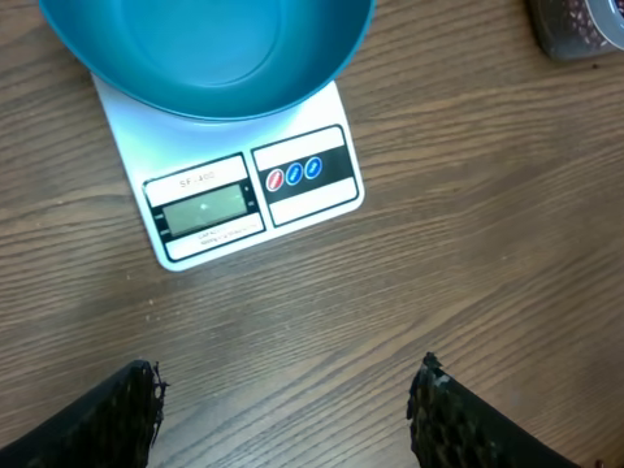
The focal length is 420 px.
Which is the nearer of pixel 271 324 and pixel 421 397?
pixel 421 397

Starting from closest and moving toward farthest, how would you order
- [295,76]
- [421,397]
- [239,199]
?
1. [421,397]
2. [295,76]
3. [239,199]

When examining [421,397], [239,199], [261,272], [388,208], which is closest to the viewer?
[421,397]

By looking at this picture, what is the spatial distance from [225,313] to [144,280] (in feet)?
0.20

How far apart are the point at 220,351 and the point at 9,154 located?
0.19 m

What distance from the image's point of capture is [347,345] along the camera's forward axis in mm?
325

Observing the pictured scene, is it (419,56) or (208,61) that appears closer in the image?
(208,61)

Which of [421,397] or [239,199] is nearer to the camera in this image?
[421,397]

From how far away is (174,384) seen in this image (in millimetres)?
286

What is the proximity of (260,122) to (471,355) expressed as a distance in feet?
0.83

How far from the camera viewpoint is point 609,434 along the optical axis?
0.40 m

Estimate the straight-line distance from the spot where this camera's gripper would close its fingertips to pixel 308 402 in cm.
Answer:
23.9

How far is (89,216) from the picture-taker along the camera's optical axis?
26.9cm

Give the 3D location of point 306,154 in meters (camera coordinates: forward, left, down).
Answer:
(0.293, 0.004, -0.055)

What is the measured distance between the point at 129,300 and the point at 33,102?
5.58 inches

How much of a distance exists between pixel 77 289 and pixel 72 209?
0.05 metres

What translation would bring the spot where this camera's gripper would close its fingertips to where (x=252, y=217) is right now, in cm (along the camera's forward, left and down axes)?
(19.1, 3.5, -4.5)

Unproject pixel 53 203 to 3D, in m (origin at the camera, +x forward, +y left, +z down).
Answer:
(0.263, 0.167, -0.020)

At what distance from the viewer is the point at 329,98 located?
0.971ft

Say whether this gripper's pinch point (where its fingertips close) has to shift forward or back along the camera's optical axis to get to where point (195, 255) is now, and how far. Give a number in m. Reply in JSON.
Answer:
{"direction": "forward", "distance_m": 0.180}

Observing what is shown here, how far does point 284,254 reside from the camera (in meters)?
0.31

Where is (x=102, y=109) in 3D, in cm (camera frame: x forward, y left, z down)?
(27.1, 13.9, -8.2)

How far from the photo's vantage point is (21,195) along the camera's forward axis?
0.26m

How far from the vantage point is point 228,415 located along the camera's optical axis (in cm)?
29.8

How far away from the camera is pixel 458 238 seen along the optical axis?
0.35m

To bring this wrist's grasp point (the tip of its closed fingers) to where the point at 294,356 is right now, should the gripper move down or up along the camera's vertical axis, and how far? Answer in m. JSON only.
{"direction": "down", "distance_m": 0.057}

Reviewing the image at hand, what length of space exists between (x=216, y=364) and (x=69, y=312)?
0.10 m
